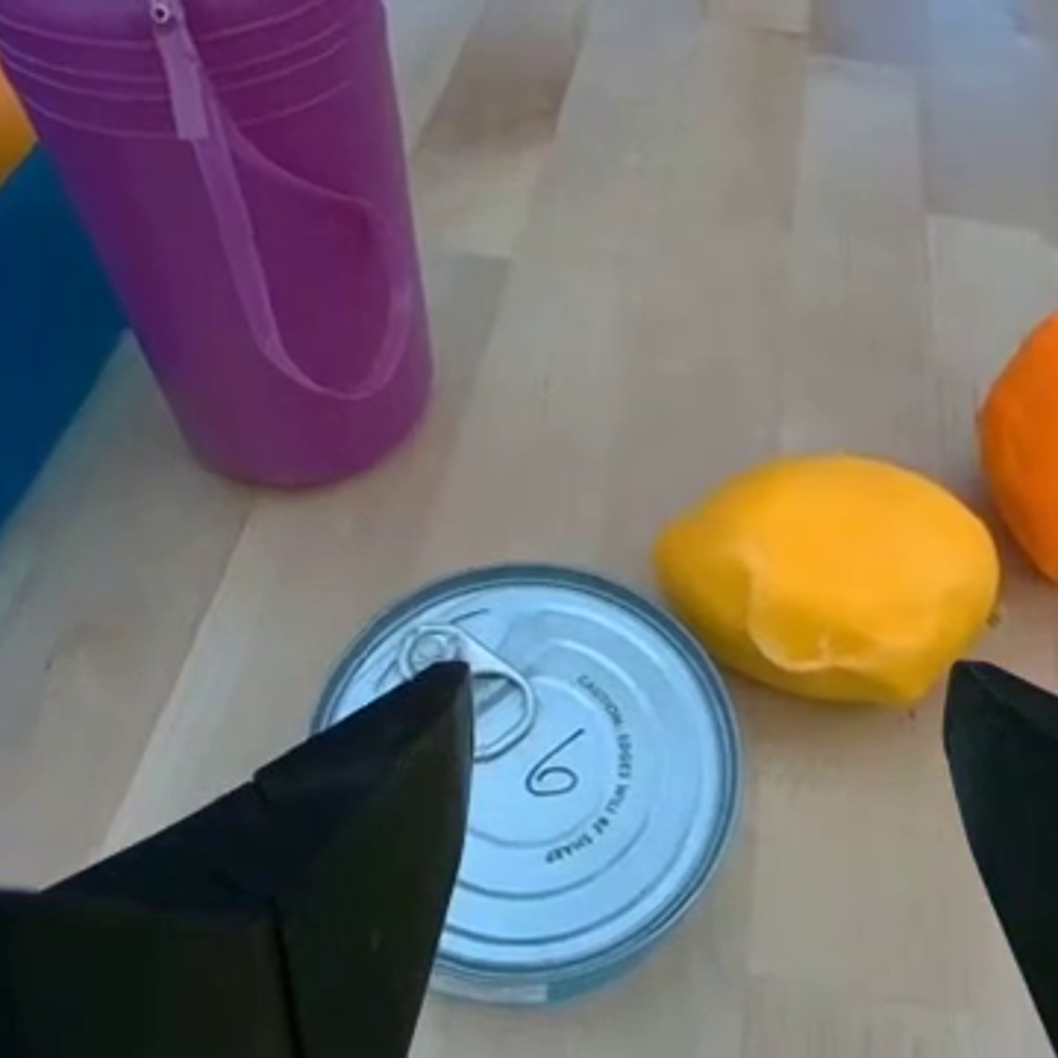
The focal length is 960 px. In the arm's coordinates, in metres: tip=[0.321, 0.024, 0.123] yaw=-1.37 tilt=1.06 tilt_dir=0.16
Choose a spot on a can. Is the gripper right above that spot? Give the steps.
Can: at (606, 730)
Spot straight below the gripper: (635, 939)
Offset right in the image ≈ -0.006 m
Offset up in the image ≈ 0.039 m
Image right, in the arm's axes = (cos(yaw), sin(yaw)) = (cos(-1.37), sin(-1.37)) = (0.199, -0.980)
Image up, in the arm's axes = (-sin(yaw), cos(yaw)) = (0.980, 0.199)
Move = offset right × image right + offset up × image up = -0.006 × (0.199, -0.980) + 0.039 × (0.980, 0.199) = (0.037, 0.014) m
Goal = tip + move = (0.321, 0.024) + (0.037, 0.014) = (0.358, 0.038) m
Length of the move = √(0.037² + 0.014²) = 0.040 m
Lined up (within 0.02 m)? 0.040 ≥ 0.02, so no
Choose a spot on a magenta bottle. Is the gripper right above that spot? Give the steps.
Magenta bottle: at (213, 113)
Spot straight below the gripper: (635, 939)
Offset right in the image ≈ -0.081 m
Offset up in the image ≈ 0.105 m
Image right, in the arm's axes = (cos(yaw), sin(yaw)) = (cos(-1.37), sin(-1.37)) = (0.199, -0.980)
Image up, in the arm's axes = (-sin(yaw), cos(yaw)) = (0.980, 0.199)
Move = offset right × image right + offset up × image up = -0.081 × (0.199, -0.980) + 0.105 × (0.980, 0.199) = (0.087, 0.100) m
Goal = tip + move = (0.321, 0.024) + (0.087, 0.100) = (0.408, 0.124) m
Length of the move = √(0.087² + 0.100²) = 0.133 m
Lined up (within 0.02 m)? 0.133 ≥ 0.02, so no
